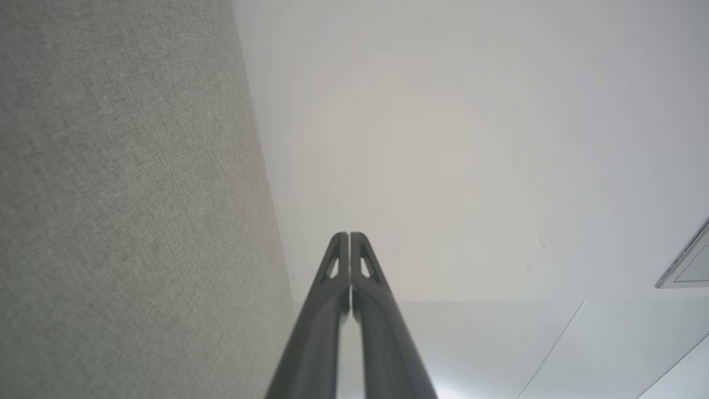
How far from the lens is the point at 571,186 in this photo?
51.3cm

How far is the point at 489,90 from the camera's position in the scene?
1.538 feet

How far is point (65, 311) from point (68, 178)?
2.50 inches

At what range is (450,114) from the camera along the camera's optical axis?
502 millimetres

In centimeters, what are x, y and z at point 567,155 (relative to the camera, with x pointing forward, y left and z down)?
(48.2, -36.9, -7.7)

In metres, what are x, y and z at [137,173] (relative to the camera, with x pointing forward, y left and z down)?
(0.168, 0.132, -0.015)

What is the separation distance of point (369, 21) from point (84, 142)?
42.9cm

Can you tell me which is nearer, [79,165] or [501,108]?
[79,165]

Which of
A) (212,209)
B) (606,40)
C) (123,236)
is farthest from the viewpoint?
(606,40)

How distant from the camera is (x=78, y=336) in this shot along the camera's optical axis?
0.134m

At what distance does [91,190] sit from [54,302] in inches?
2.16

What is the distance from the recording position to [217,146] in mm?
262

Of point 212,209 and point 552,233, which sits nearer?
point 212,209

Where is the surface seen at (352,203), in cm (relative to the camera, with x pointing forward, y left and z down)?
(60.7, 0.5, 0.8)

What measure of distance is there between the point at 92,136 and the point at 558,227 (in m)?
0.700

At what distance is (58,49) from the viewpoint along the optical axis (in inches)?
4.72

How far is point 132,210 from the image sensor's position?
0.165 meters

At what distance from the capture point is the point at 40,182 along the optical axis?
116 millimetres

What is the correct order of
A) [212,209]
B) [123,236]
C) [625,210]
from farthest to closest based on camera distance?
[625,210]
[212,209]
[123,236]

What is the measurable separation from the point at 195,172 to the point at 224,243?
80 millimetres

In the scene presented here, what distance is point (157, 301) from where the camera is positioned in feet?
0.607

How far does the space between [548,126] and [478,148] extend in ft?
0.375
